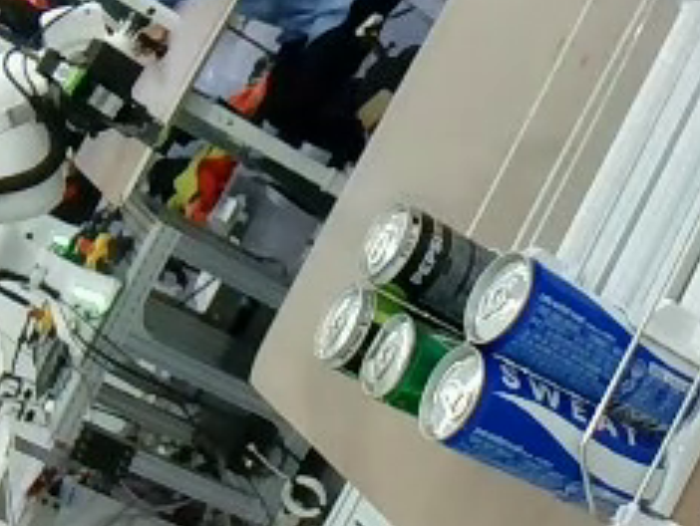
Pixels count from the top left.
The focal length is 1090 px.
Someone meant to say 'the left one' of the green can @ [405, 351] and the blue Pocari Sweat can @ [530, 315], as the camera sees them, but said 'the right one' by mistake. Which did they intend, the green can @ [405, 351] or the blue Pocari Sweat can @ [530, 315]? the green can
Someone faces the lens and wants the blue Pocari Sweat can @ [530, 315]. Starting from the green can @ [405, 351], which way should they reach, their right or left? left
